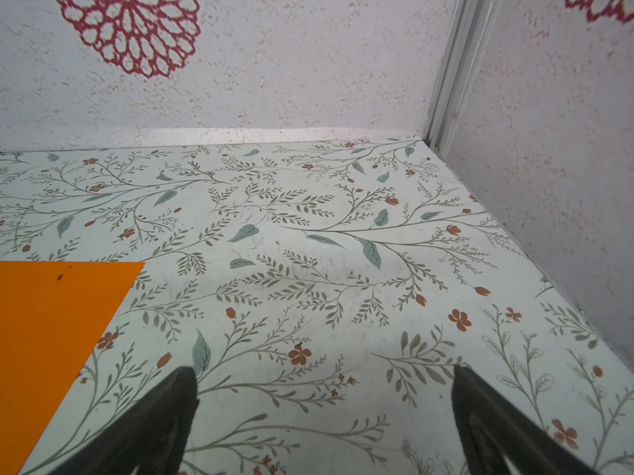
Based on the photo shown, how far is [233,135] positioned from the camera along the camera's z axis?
0.44 meters

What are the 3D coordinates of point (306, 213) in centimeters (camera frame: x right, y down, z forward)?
(-1.1, -2.6, 29.9)

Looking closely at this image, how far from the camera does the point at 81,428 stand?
16.1 cm

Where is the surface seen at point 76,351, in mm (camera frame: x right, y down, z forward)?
(-167, 74, 192)

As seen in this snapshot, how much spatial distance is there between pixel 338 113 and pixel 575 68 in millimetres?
301

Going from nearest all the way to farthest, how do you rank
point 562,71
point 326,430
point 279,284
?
point 326,430 < point 279,284 < point 562,71

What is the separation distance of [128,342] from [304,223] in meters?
0.17

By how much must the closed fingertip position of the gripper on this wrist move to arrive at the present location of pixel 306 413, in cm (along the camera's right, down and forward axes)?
(-0.8, 5.3, 7.0)

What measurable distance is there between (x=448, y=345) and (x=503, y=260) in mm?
115

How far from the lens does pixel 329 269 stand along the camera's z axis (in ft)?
0.80

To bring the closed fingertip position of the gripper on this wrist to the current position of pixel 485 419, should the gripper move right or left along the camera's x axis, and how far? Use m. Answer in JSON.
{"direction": "right", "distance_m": 0.046}

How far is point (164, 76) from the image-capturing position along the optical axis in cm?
39.4

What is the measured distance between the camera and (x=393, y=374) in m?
0.18

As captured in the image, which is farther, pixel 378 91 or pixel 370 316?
pixel 378 91

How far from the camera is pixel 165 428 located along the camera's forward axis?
3.16 inches

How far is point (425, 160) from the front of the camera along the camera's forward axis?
1.269 ft

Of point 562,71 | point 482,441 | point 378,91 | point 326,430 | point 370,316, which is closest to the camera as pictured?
point 482,441

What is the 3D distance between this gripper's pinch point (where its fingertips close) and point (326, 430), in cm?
8.6

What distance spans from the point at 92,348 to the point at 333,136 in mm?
388

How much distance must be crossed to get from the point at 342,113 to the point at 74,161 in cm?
39.8

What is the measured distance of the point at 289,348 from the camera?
19.4 cm

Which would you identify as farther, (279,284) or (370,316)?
(279,284)

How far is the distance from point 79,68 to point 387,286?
0.50 m

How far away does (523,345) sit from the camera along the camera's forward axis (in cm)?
19.3

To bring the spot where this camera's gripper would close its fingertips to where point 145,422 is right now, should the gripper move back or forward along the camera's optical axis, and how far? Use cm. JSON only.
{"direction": "back", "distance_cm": 2.4}

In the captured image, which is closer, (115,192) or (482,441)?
(482,441)

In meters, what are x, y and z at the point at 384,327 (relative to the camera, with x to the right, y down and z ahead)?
(0.053, 0.065, 0.204)
